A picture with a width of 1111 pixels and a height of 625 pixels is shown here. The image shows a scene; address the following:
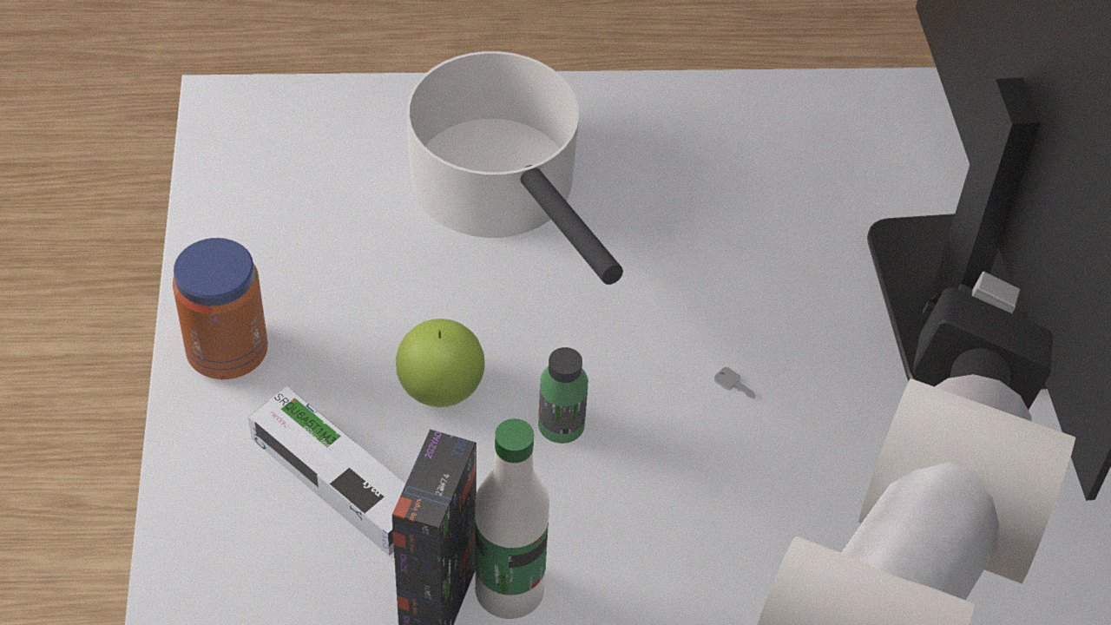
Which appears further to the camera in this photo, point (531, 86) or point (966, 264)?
point (531, 86)

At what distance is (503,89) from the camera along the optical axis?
6.358ft

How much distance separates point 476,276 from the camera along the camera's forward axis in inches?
72.46

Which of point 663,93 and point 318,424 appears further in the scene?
point 663,93

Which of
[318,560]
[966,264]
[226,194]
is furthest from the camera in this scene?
[226,194]

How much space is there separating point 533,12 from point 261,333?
5.079 feet

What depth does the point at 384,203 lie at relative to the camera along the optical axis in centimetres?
189.6

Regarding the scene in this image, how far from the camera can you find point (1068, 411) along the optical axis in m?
1.592

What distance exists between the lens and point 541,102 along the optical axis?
1.930 metres

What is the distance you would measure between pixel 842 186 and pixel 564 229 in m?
0.347

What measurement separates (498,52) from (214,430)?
0.487m

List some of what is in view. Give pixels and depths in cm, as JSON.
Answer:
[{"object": "box", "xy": [329, 464], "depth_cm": 165.3}]

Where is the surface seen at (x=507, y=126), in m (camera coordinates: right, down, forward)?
(-0.050, -0.194, 1.964)

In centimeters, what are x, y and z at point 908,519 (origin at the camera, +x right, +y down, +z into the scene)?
(21.2, 12.5, 113.2)

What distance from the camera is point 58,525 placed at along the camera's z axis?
2.510 metres

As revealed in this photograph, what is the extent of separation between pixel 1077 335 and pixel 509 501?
49.3 cm

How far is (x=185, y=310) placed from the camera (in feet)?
5.506

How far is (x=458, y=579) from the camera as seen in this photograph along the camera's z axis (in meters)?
1.564
